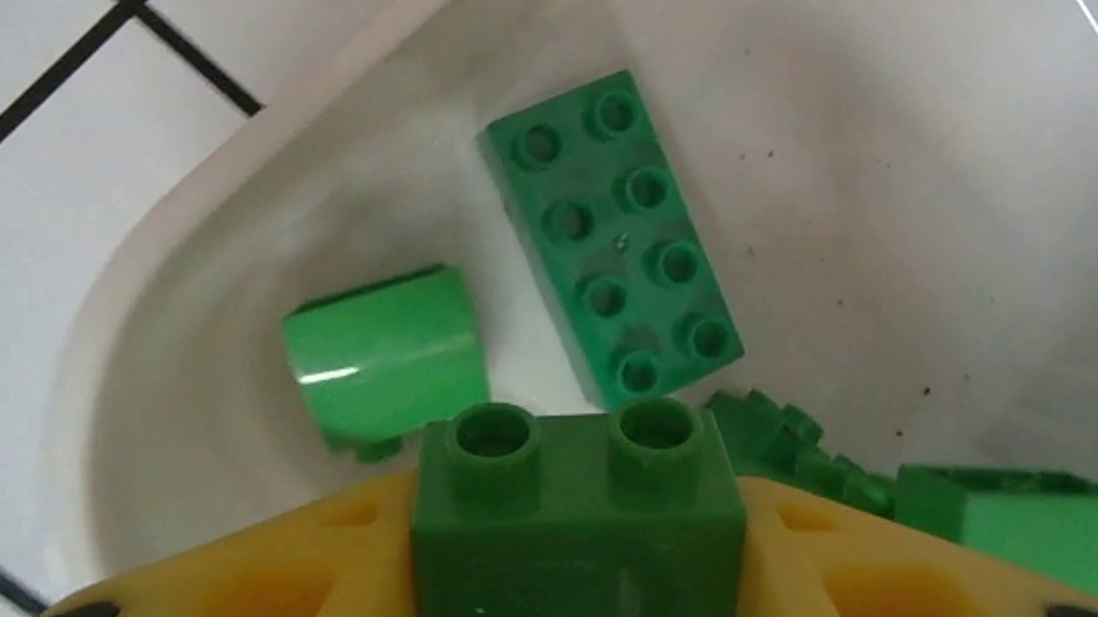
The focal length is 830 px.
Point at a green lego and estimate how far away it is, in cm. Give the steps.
Location: (584, 179)
Endpoints: (536, 276), (687, 212)
Size in pixels = sqrt((687 - 536)^2 + (276 - 212)^2) = 164 px
Real size ≈ 3.3 cm
Distance = focal length * real size / size in pixels = 830 * 3.3 / 164 = 16.7 cm
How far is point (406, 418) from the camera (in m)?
0.148
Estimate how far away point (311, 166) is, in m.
0.170
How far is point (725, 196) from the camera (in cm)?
19.1
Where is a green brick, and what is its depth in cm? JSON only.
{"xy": [1069, 527], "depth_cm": 11.7}
